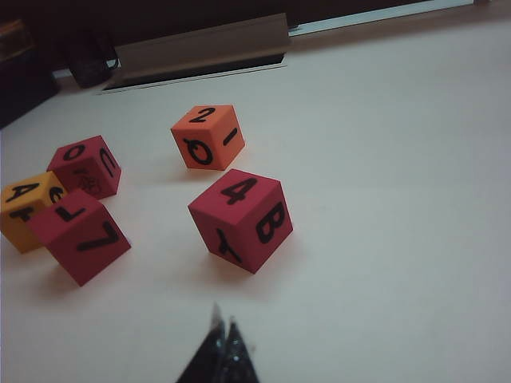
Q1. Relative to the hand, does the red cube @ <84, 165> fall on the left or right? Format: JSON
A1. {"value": "left"}

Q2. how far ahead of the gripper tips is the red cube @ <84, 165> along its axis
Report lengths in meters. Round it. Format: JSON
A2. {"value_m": 0.27}

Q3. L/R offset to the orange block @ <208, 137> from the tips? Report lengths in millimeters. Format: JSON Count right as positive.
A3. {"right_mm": -49}

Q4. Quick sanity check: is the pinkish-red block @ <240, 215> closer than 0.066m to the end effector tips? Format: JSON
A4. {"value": false}

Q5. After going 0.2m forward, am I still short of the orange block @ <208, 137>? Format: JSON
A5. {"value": true}

